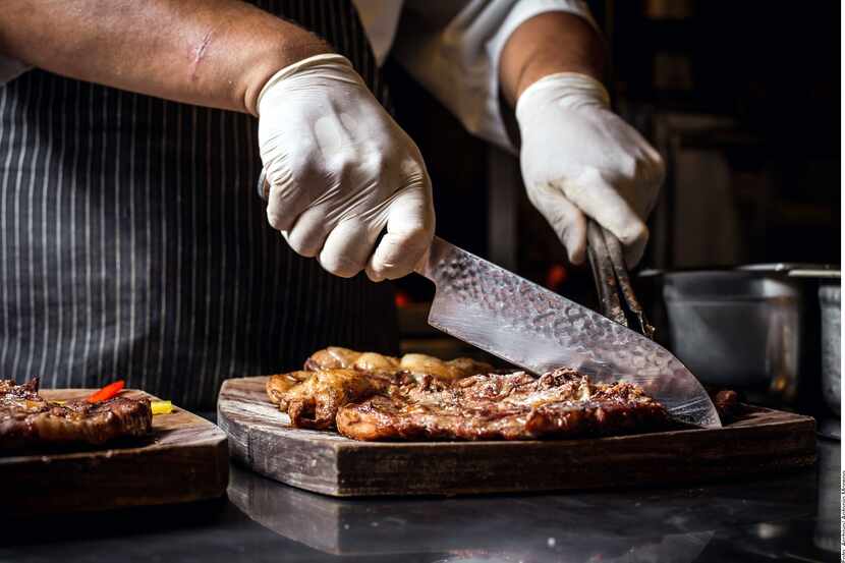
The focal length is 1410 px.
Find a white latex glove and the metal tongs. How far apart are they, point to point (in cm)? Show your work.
White latex glove: pixel (341, 172), depth ≈ 90.1 cm
Metal tongs: pixel (613, 278), depth ≈ 95.9 cm
Gap in the image plane ≈ 19.4 cm
Depth gap = 95.9 - 90.1 = 5.8 cm
Distance = √(gap in the image plane² + depth gap²) = √(19.4² + 5.8²) = 20.2 cm
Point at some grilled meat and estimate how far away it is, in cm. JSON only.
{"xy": [502, 408], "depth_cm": 80.8}
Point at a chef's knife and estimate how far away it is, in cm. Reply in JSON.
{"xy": [551, 329], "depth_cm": 88.1}
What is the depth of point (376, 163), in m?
0.904
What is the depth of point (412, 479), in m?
0.774
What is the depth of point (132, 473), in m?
0.744
